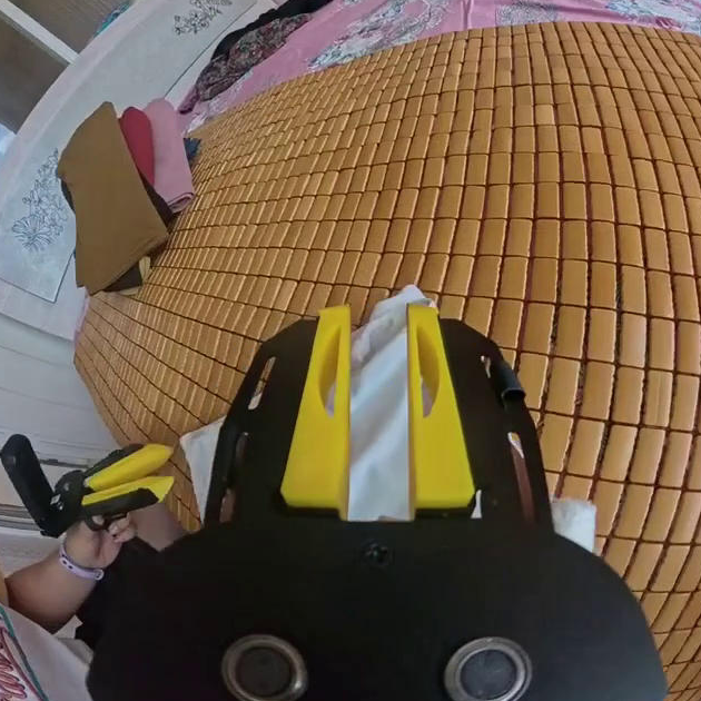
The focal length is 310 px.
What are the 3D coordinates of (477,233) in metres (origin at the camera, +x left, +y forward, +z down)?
(-0.113, 0.249, -0.103)

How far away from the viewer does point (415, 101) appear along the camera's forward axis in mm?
319

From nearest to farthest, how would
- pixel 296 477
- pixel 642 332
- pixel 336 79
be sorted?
pixel 296 477
pixel 642 332
pixel 336 79

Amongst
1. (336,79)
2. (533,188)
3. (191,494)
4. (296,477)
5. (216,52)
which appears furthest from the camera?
(216,52)

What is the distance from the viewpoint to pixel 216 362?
384mm

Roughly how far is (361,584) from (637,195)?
0.324 metres

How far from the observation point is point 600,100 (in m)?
0.194

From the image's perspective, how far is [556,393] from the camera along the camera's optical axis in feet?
0.628

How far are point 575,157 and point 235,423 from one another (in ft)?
1.098

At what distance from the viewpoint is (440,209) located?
10.79 inches

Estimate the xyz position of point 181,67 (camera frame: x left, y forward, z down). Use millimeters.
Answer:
(780, 881, -1173)

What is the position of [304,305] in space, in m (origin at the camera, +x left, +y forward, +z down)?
(0.050, 0.332, -0.047)

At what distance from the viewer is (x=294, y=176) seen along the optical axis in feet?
1.334

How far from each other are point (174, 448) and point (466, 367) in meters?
0.442

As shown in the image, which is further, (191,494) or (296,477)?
(191,494)

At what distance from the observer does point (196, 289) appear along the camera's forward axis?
454 millimetres

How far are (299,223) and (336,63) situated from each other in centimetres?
43.0

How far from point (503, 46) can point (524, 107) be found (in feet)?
0.546

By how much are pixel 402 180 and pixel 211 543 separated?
34.8 cm

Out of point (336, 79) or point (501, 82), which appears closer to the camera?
point (501, 82)

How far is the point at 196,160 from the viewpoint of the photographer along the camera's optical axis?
642mm

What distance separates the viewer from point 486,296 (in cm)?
23.3

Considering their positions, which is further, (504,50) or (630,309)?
(504,50)
